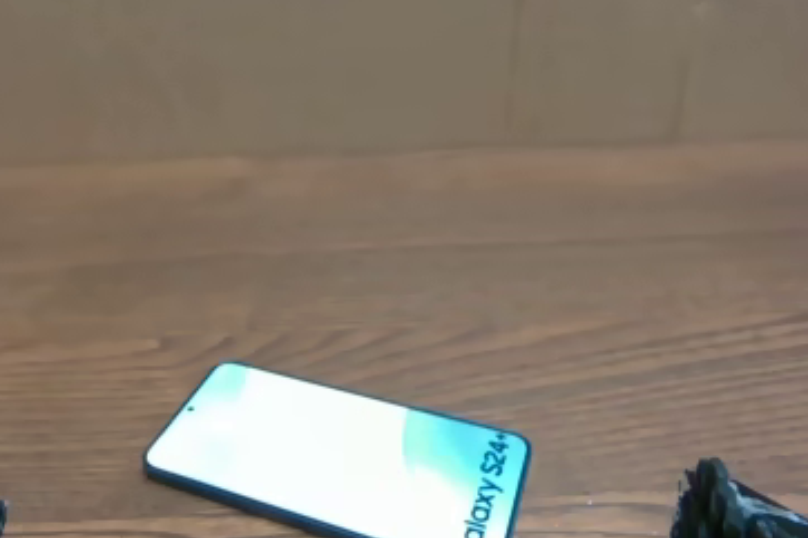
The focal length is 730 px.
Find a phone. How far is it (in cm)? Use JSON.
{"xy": [391, 476], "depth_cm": 30.0}
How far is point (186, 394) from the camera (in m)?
0.360
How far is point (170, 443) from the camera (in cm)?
31.9
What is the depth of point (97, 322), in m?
0.414
